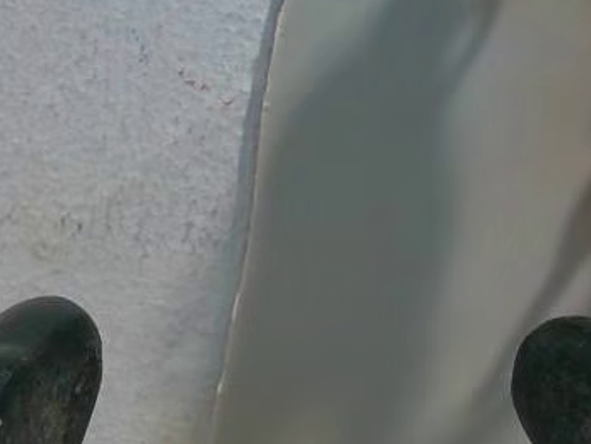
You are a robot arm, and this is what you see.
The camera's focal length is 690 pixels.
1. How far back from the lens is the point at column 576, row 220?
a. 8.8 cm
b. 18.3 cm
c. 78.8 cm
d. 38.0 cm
b.
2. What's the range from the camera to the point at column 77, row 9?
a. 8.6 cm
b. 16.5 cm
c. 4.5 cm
b.
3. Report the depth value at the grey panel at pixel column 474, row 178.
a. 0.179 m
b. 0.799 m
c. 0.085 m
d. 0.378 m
a.
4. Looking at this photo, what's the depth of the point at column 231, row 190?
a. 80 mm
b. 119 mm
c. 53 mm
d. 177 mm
d.
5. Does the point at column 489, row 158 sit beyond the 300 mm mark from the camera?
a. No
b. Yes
a.
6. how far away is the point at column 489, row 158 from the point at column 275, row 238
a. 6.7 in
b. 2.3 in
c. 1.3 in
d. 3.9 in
b.
